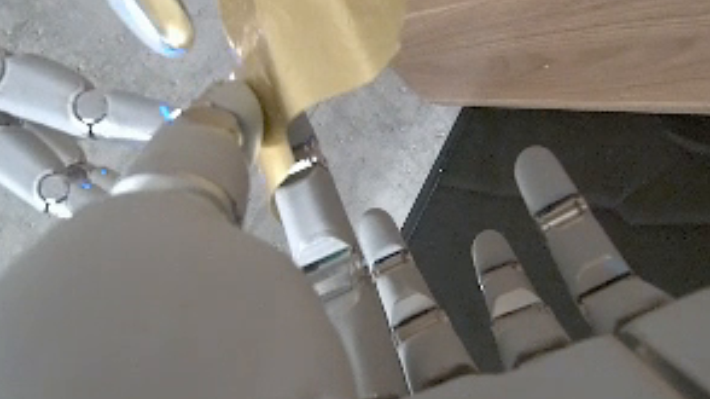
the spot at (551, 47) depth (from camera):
53.9 cm
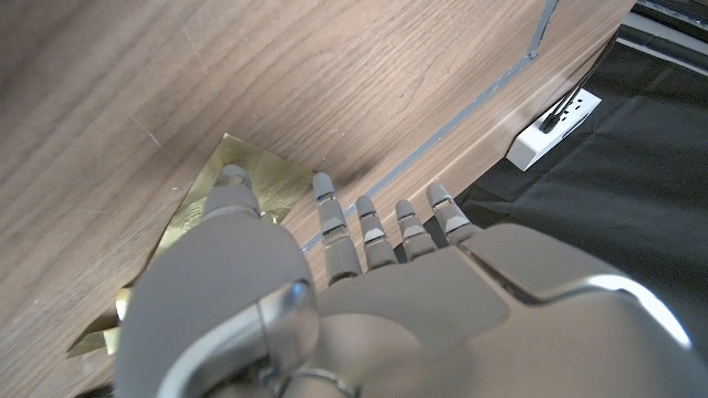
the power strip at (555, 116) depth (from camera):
41.7 cm
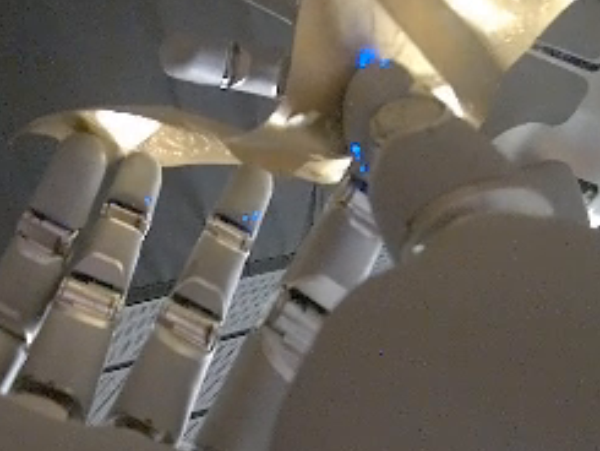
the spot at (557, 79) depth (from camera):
24.9 cm
